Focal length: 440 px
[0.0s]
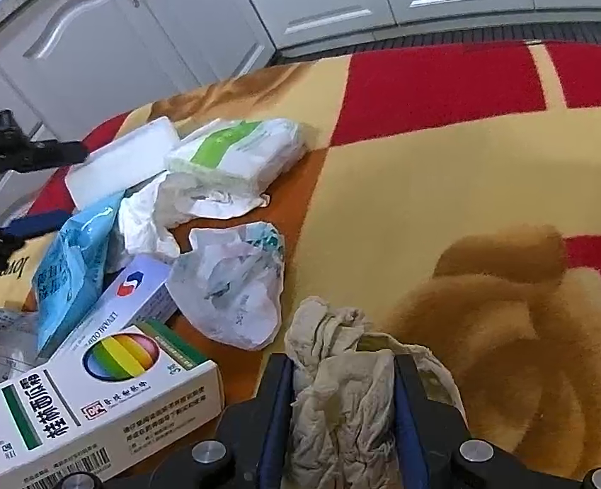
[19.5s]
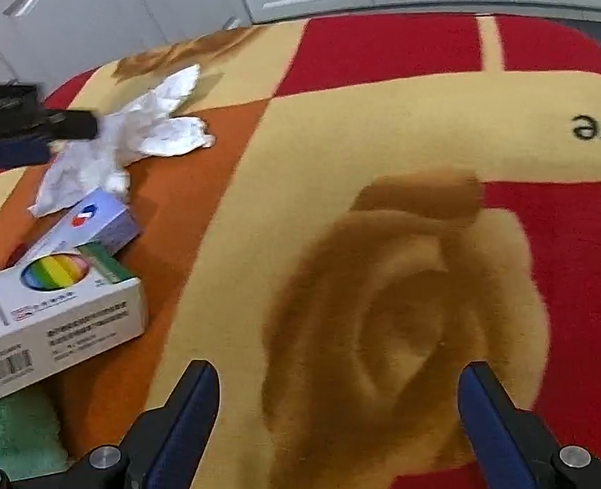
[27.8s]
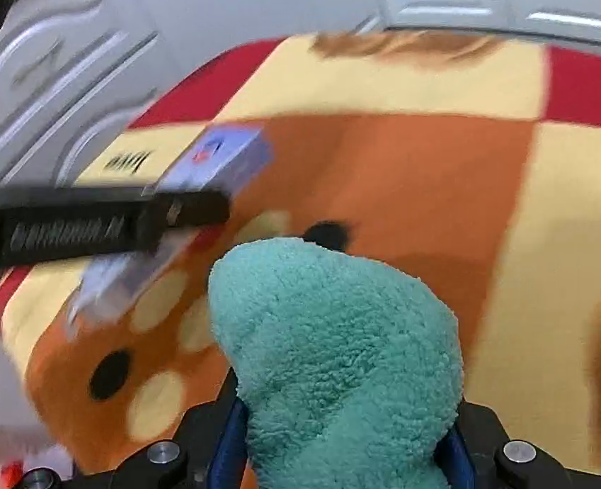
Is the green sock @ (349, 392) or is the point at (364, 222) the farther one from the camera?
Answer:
point at (364, 222)
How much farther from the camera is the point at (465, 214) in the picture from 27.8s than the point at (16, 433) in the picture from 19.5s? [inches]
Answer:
2.4
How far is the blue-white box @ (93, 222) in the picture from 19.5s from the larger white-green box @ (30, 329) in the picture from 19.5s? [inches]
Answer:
3.3
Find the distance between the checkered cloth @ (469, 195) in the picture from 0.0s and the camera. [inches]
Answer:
7.4
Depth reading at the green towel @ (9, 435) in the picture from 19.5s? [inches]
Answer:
5.4
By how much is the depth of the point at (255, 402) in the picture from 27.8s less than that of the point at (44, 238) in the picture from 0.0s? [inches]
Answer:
10.7
